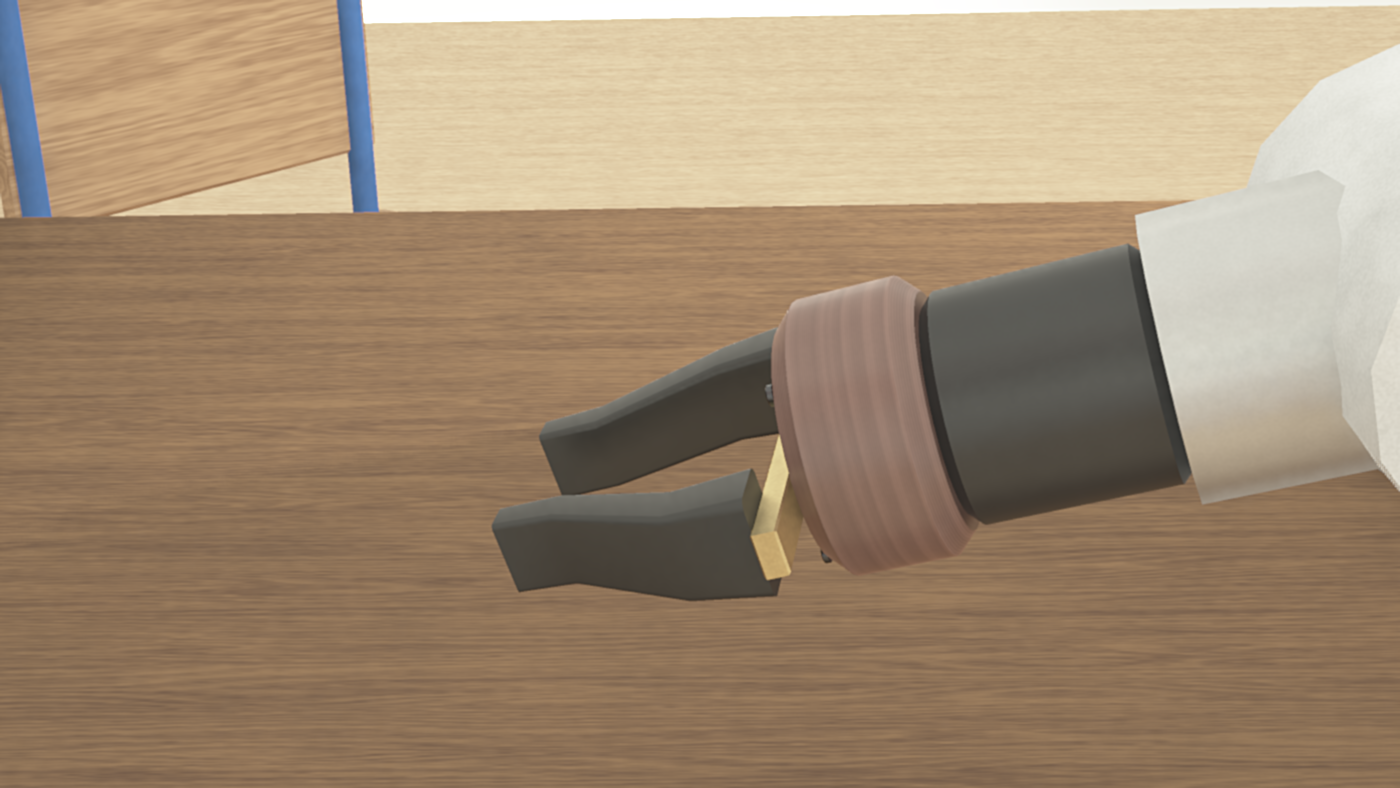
Estimate depth: the spot at pixel (1223,728). (in cm) Answer: 68.0 cm
What is the true 3D distance from the spot at pixel (828,509) to the spot at pixel (1223,728)? (in cm) Answer: 33.0 cm
Quick one: the spot at pixel (112,22) nearer the lens than the spot at pixel (1155,255)? Answer: No
Guess how far the spot at pixel (828,509) is from the lens. (in cm) Answer: 41.0 cm
camera to the spot at pixel (1149,333) distance pls
(in cm) Answer: 39.3 cm
Which is closer to where the photo was taken from, the spot at pixel (1174,197) or the spot at pixel (648,782)? Answer: The spot at pixel (648,782)
Q: distance between the spot at pixel (1155,255) and the spot at pixel (1174,197)? (in cm) Answer: 333.5 cm
distance the spot at pixel (112,22) and the spot at pixel (1149,333)
(in cm) Answer: 152.3 cm
